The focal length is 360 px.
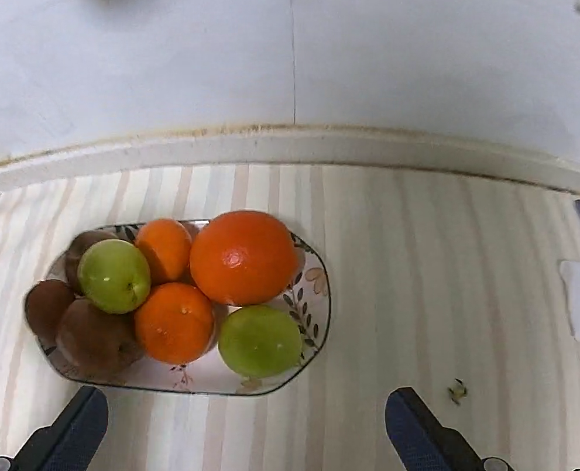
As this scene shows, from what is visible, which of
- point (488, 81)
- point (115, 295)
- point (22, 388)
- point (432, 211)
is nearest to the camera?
point (115, 295)

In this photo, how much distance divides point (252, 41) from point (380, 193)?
204 millimetres

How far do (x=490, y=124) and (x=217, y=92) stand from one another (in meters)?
0.298

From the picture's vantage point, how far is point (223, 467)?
24.2 centimetres

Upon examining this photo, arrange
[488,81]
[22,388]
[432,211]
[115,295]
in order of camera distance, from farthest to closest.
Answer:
[432,211] → [488,81] → [22,388] → [115,295]

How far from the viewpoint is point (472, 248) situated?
35.2cm

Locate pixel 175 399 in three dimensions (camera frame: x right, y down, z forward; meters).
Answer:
(-0.095, 0.137, 0.270)

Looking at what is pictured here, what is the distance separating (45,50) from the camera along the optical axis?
26.0 centimetres

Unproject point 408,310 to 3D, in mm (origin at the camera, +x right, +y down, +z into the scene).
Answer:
(110, 65, 316)

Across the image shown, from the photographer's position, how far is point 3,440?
233 mm

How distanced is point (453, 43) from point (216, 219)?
0.271 metres

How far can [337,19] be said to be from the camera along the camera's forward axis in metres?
0.270

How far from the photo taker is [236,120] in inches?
14.62

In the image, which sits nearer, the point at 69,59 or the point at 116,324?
the point at 116,324

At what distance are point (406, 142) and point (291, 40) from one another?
16.7cm

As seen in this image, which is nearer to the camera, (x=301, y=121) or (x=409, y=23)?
(x=409, y=23)

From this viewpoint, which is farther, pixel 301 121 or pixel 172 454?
pixel 301 121

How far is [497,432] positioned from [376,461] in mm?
121

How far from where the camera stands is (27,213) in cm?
37.9

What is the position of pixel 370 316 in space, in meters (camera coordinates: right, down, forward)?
(0.073, 0.071, 0.313)

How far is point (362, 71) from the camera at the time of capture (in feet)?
1.040

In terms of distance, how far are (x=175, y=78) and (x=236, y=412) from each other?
1.021 ft

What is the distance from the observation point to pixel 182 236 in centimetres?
29.1
